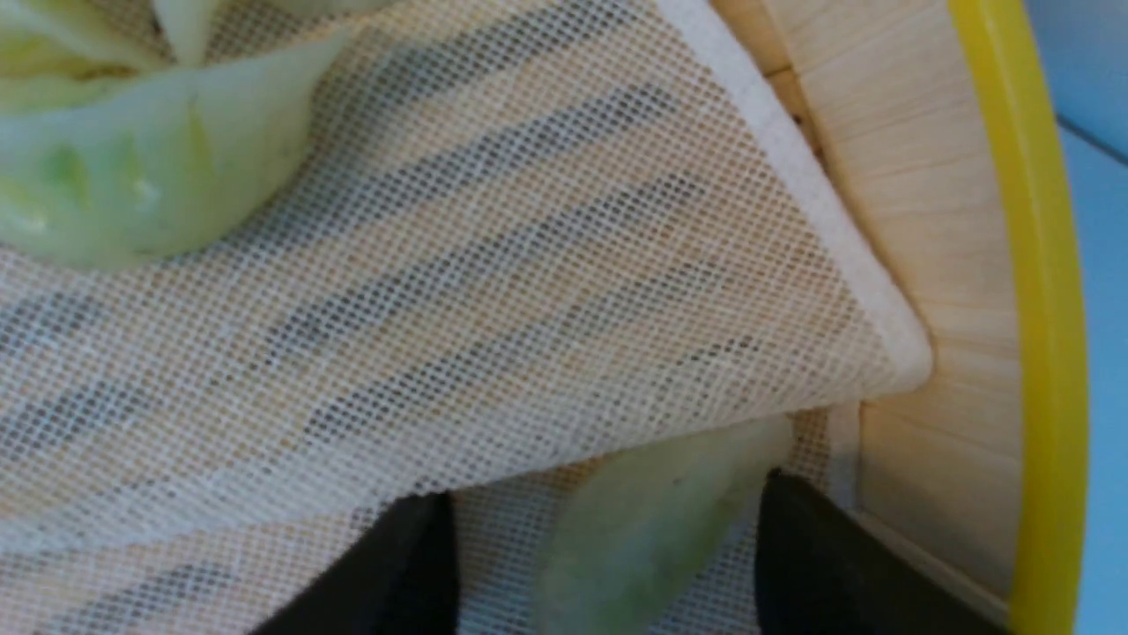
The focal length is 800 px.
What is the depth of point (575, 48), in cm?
11.5
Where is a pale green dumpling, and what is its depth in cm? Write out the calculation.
Pixel: (648, 520)
Opposite edges: (600, 461), (705, 567)
Apparent span = sqrt((705 - 600)^2 + (567 - 461)^2) = 149 px
Actual span: about 2.2 cm
Depth = focal length * actual span / apparent span = 800 * 2.2 / 149 = 11.8 cm
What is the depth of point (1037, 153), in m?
0.083
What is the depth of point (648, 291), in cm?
11.8
